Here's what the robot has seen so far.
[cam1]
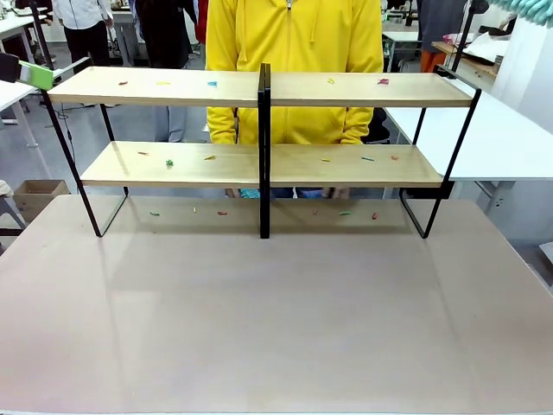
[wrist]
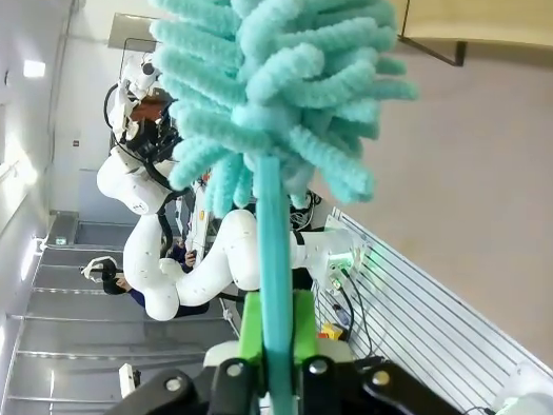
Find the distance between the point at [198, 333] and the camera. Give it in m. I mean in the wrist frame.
4.532 metres
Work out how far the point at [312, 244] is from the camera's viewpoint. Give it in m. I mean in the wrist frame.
1.134 metres
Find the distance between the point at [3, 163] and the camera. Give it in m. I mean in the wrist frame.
3.186 metres
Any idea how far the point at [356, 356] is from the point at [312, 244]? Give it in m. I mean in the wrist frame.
0.384 metres
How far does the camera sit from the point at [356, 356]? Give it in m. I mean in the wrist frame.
1.117 metres
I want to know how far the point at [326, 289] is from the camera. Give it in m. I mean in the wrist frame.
1.255 metres
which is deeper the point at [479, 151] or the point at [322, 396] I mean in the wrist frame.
The point at [479, 151]
